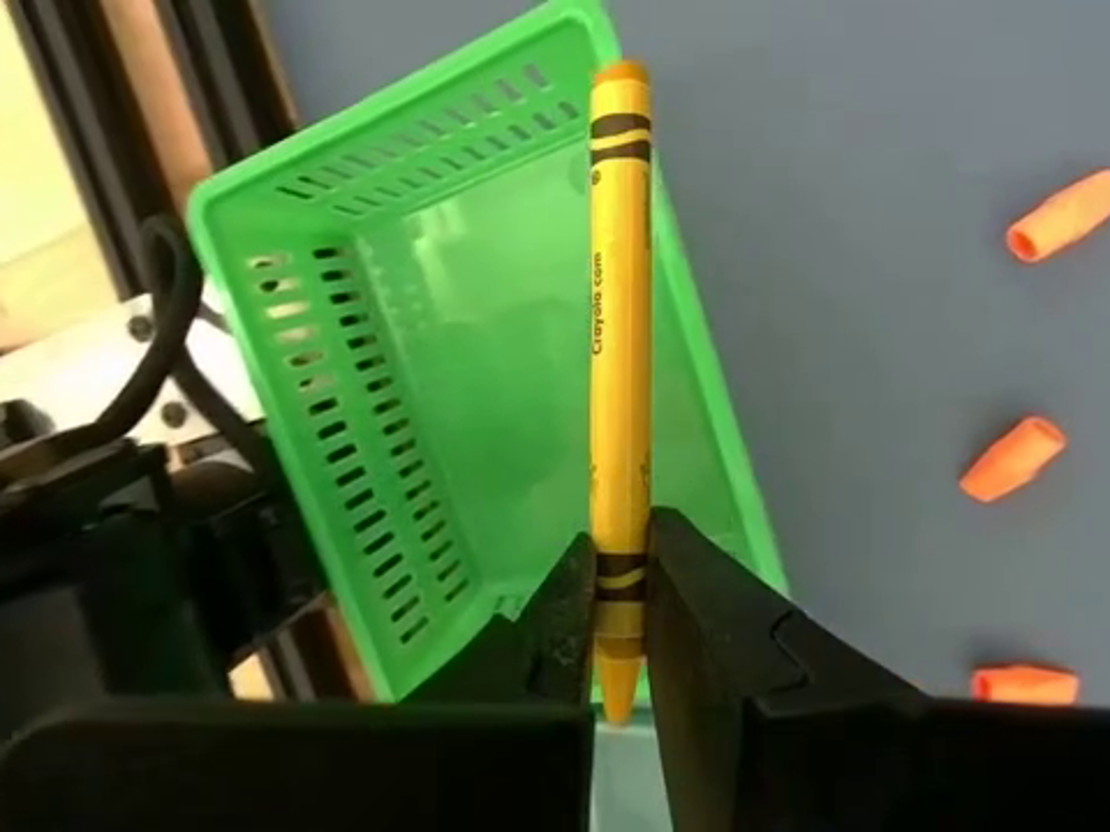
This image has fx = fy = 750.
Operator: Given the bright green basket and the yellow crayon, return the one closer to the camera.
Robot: the yellow crayon
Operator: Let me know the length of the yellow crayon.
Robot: approx. 8.3 centimetres
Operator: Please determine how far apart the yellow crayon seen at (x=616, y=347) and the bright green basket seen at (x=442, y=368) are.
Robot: approx. 14.9 centimetres
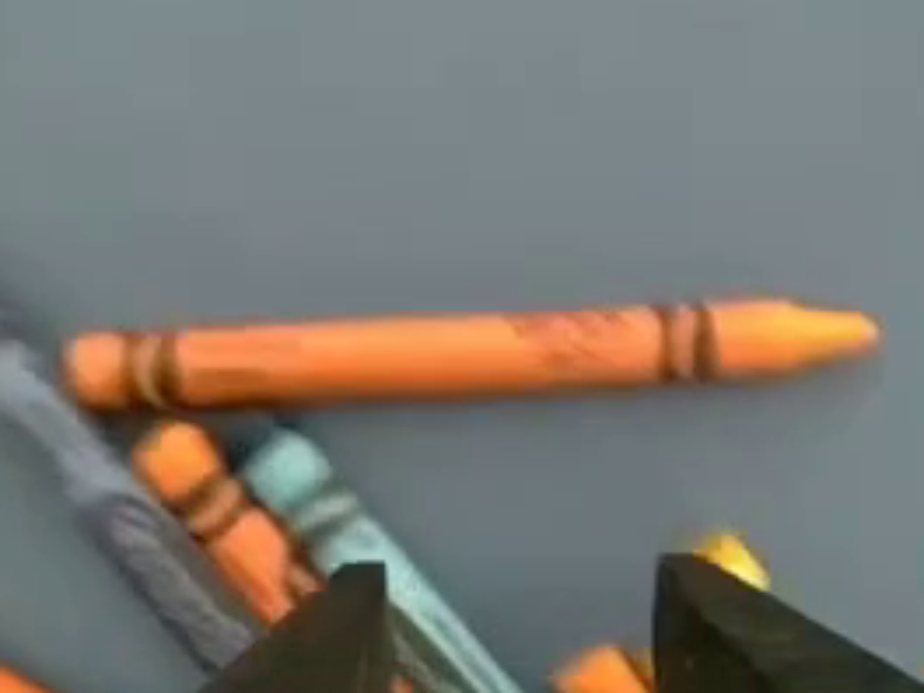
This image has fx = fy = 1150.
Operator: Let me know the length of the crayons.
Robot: approx. 9.4 centimetres
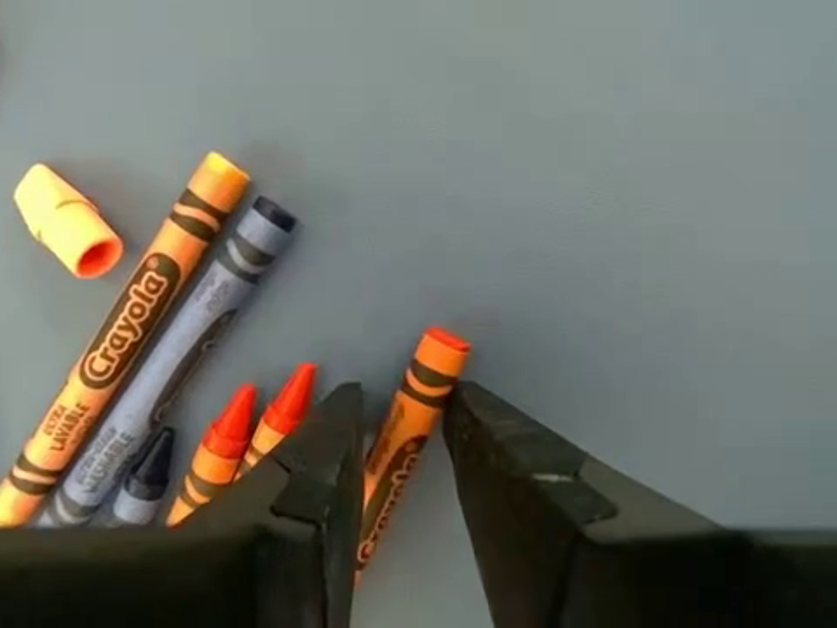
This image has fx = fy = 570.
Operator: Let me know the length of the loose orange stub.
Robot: approx. 2.2 centimetres
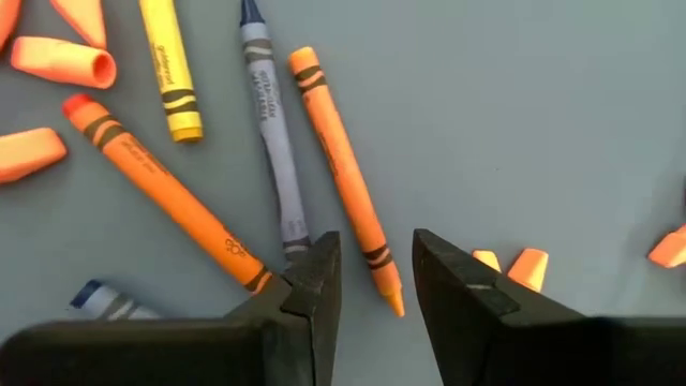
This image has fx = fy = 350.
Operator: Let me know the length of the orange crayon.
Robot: approx. 9.4 centimetres
